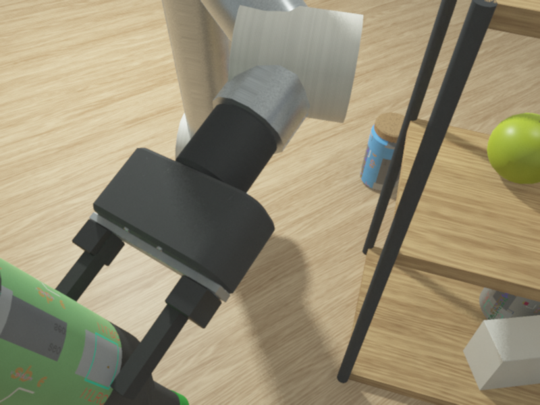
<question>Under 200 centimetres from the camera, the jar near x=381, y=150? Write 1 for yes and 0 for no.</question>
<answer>1</answer>
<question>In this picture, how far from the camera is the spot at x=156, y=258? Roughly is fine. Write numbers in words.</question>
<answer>Thirty-seven centimetres</answer>
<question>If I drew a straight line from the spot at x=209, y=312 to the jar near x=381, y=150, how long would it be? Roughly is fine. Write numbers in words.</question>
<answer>Fifty-eight centimetres</answer>
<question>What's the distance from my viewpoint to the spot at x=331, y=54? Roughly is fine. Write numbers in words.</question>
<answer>Thirty-nine centimetres</answer>
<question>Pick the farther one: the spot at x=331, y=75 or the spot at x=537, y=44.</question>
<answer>The spot at x=537, y=44</answer>
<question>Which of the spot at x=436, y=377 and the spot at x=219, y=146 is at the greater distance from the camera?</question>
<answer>The spot at x=436, y=377</answer>
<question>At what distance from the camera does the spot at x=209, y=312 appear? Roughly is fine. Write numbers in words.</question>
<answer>Thirty-five centimetres</answer>
